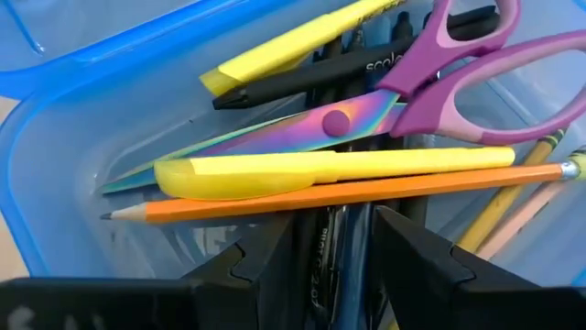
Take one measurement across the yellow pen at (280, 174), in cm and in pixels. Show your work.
Actual span: about 12.4 cm
Endpoints: (156, 181), (512, 162)
Span in pixels = sqrt((512 - 156)^2 + (181 - 162)^2) = 357 px
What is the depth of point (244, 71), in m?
0.11
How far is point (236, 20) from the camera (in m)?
0.14
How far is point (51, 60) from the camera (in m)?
0.12
